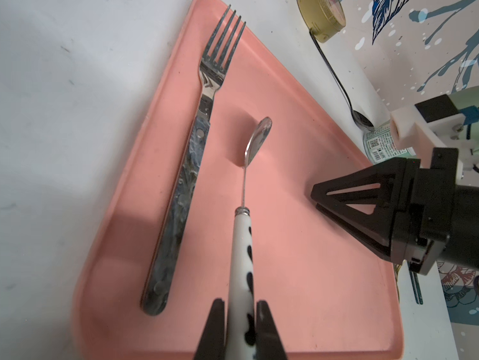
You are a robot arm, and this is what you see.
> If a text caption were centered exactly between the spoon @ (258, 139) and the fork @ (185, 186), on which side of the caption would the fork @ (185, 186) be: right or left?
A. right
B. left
B. left
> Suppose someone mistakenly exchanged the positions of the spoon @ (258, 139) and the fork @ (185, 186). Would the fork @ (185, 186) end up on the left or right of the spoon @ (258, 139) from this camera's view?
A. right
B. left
A. right
